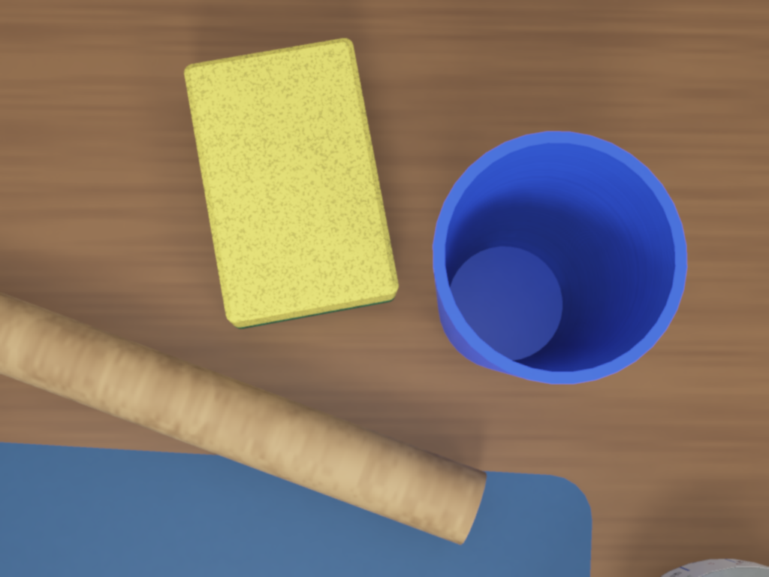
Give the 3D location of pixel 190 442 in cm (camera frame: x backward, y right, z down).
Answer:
(-39.6, -6.3, 5.0)

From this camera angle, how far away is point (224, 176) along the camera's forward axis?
396mm

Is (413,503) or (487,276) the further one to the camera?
(487,276)

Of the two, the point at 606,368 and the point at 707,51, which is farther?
the point at 707,51

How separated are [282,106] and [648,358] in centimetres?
15.2

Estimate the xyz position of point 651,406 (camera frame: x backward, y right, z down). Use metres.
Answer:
(-0.418, 0.092, 0.041)

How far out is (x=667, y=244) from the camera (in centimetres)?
31.5

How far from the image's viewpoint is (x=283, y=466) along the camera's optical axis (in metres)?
0.390

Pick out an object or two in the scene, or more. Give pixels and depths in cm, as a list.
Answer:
- sponge (291,183): 39.6 cm

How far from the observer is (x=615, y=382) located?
1.375 ft

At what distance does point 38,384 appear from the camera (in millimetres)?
394

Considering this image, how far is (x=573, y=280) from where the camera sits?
1.318ft

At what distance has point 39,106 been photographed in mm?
425

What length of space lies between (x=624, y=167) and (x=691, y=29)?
14.3cm

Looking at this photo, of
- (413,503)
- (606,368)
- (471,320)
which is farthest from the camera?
(471,320)

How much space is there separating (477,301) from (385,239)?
43 millimetres

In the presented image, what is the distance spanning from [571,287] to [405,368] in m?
0.063

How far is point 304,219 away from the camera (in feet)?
1.295
